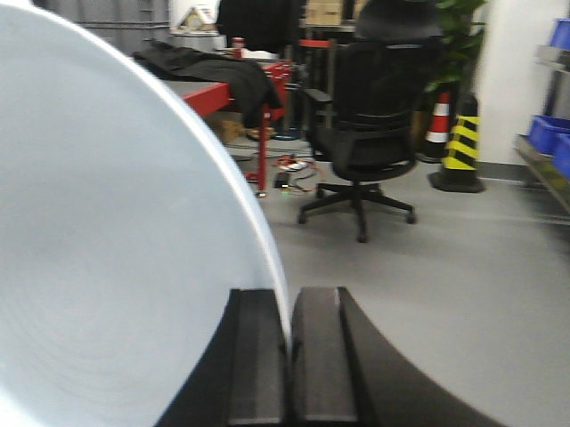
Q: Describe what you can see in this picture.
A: A large, smooth white object fills the left side close to the dark gripper, and behind it are a black office chair, a red-edged table, traffic cones and shelving on a grey floor.
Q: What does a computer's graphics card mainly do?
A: It processes and produces the images shown on the screen.
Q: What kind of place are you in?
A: You are indoors in what looks like a workshop or lab with a smooth grey floor.
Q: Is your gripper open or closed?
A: It looks closed.
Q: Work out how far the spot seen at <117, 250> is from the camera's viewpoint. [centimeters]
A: ~14.5 centimetres
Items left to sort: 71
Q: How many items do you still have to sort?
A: There are 71 items left to sort.
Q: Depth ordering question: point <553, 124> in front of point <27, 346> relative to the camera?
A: no
